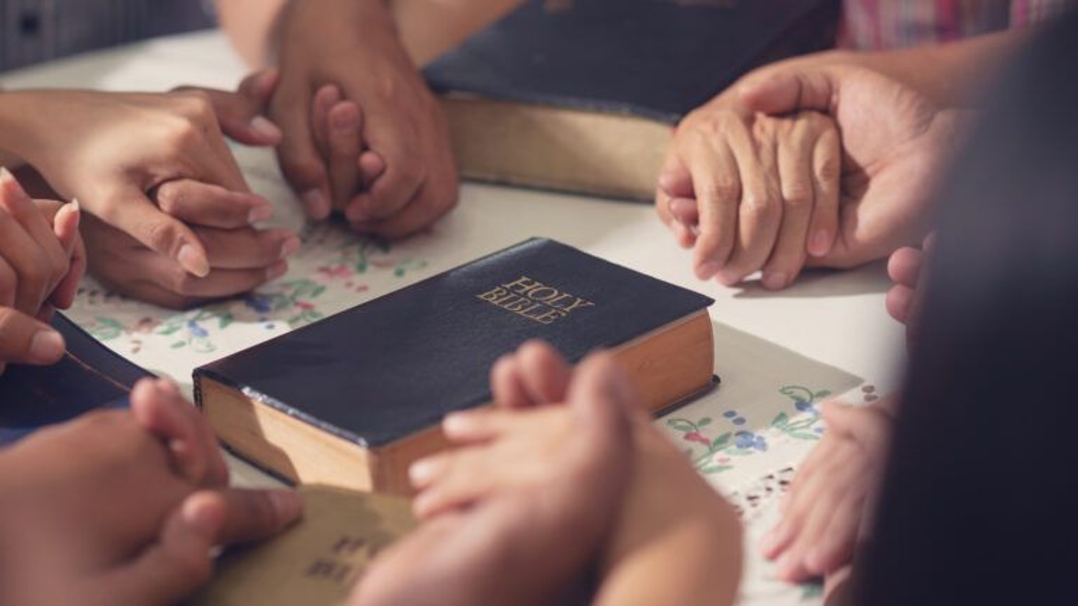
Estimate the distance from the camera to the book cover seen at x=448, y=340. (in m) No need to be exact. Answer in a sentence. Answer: Along the camera's viewing axis, the book cover seen at x=448, y=340 is 0.76 m out.
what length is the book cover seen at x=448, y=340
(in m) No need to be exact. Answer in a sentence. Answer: Taking its longest dimension, the book cover seen at x=448, y=340 measures about 0.19 m.
